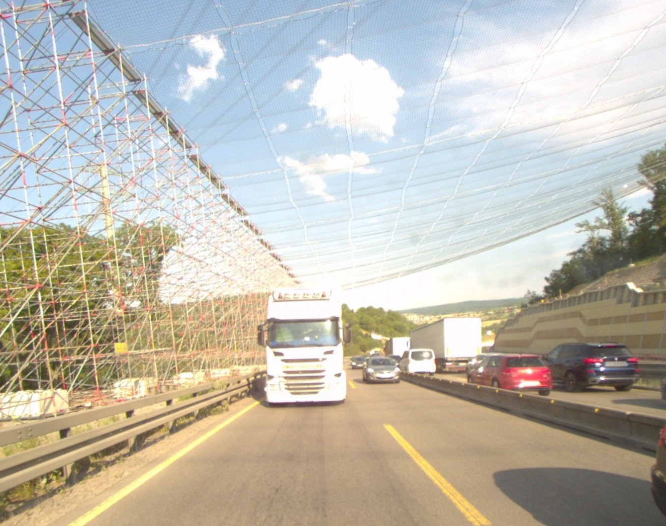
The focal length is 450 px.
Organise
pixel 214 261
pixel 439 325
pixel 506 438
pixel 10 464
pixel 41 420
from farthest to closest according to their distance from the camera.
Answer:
pixel 214 261, pixel 439 325, pixel 41 420, pixel 506 438, pixel 10 464

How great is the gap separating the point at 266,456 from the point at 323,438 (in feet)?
5.84

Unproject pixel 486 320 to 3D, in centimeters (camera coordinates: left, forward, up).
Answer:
(-1066, 3214, -414)

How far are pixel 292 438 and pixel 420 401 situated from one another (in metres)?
7.42

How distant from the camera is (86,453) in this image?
17.4 feet

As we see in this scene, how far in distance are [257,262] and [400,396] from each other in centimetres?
3600

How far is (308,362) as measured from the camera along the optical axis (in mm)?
12987

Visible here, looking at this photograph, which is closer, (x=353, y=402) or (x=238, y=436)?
(x=238, y=436)

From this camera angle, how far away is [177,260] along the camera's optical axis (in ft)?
106

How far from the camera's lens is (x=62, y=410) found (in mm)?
14874

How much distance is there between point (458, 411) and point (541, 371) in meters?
3.64

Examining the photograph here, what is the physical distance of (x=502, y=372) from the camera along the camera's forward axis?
14538 millimetres

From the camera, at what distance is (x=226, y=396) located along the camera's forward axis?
13.4m

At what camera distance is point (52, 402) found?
14715 millimetres

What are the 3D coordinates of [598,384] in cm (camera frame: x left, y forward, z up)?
(-870, 1476, -400)

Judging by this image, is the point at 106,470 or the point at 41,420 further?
the point at 41,420

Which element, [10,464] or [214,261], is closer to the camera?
[10,464]

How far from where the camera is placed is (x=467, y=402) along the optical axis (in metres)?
14.0

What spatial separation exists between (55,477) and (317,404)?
10.8m

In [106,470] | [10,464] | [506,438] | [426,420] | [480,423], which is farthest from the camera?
[426,420]

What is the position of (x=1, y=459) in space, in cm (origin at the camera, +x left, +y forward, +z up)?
(335, 410, -193)

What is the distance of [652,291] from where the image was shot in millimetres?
81616

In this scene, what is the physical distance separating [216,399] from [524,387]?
931cm
